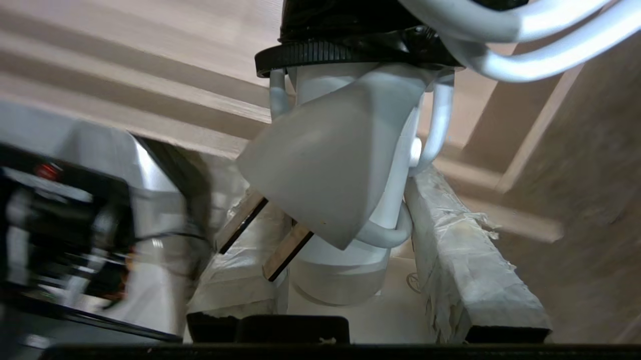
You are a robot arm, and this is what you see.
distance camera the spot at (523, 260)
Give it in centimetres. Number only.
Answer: 48.8
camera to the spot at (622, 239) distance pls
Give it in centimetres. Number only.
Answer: 36.1
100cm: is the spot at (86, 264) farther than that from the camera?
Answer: No
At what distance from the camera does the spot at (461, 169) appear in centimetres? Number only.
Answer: 41.9
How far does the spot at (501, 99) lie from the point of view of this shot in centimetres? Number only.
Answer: 44.5
